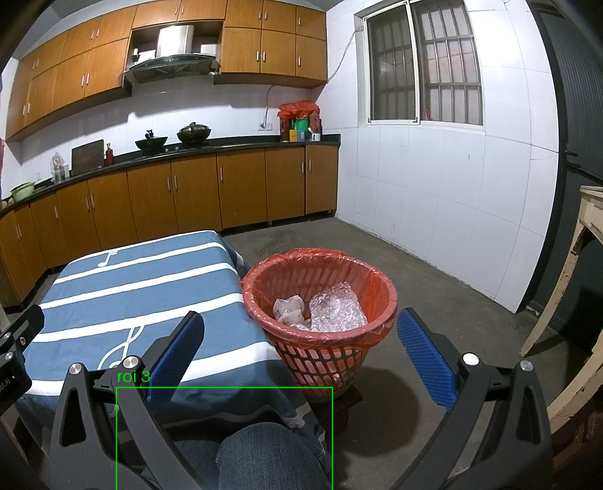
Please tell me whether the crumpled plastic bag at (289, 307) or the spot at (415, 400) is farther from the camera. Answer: The spot at (415, 400).
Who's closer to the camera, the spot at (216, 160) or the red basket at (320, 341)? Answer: The red basket at (320, 341).
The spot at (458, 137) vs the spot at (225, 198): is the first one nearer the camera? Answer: Yes.
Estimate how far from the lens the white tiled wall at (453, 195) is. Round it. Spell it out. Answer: Four feet.
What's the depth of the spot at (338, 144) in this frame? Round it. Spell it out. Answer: Seven feet.
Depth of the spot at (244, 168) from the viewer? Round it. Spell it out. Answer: Six feet.
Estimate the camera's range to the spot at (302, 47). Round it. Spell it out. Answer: Six feet.
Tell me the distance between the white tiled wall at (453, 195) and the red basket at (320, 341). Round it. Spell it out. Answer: Five feet.
